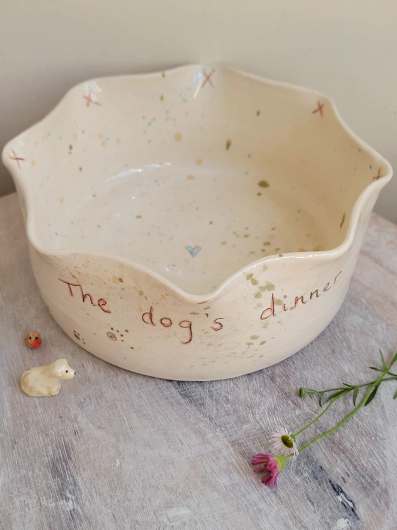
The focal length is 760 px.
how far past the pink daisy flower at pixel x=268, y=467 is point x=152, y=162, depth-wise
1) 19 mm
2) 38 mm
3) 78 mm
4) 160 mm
4
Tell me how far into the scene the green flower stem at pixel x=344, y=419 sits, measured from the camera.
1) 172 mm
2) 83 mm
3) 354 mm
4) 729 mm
3
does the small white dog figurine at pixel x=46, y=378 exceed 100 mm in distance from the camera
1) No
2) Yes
2
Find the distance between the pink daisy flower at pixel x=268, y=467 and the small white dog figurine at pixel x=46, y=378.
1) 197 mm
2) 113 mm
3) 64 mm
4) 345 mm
2
